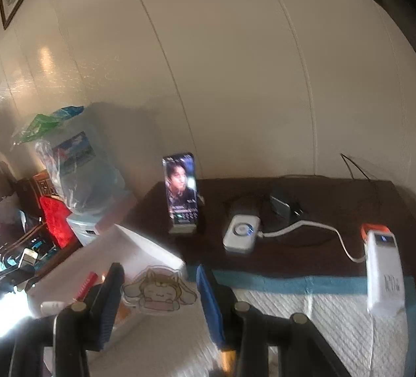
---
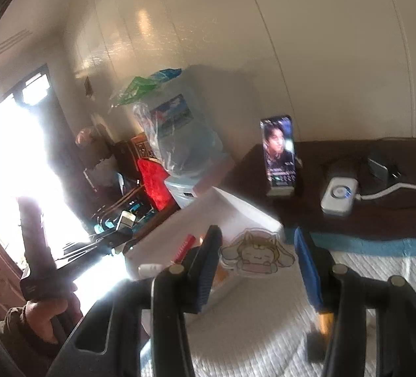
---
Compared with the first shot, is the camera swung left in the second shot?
yes
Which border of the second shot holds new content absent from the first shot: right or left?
left
